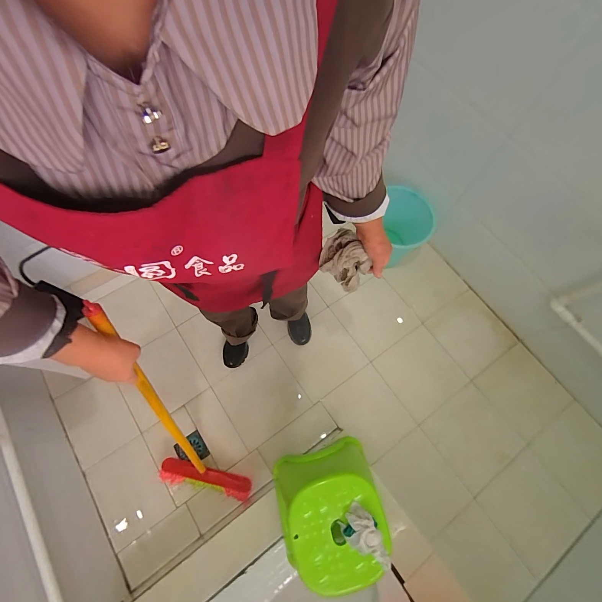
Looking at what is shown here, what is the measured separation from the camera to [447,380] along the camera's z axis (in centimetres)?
127.5

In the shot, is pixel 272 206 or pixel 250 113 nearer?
pixel 250 113

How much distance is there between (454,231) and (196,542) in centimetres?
159.3

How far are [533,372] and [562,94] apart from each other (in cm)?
105.2

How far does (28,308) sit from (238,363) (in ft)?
3.007

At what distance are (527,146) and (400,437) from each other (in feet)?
3.624

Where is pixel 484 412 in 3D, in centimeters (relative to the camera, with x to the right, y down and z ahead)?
(77.0, 46.9, 124.4)

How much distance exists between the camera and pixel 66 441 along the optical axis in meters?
1.130

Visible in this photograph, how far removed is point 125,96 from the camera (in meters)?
0.141

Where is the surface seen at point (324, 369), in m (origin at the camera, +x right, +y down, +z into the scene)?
(0.101, 0.296, 1.274)

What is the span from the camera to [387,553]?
653 millimetres

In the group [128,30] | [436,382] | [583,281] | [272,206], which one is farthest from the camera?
[436,382]

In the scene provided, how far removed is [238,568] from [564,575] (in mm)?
1342

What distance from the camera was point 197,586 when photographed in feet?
2.831

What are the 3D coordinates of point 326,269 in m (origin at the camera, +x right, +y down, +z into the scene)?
(0.059, -0.074, 0.689)

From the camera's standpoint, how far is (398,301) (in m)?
1.367

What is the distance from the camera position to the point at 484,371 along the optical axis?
1300 millimetres

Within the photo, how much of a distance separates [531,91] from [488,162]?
0.242 metres

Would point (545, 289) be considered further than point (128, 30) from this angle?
Yes

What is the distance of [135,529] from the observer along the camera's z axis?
3.484ft

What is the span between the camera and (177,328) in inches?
52.03

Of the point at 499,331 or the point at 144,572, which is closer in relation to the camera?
the point at 144,572

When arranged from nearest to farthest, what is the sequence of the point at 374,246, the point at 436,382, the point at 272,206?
the point at 272,206 < the point at 374,246 < the point at 436,382
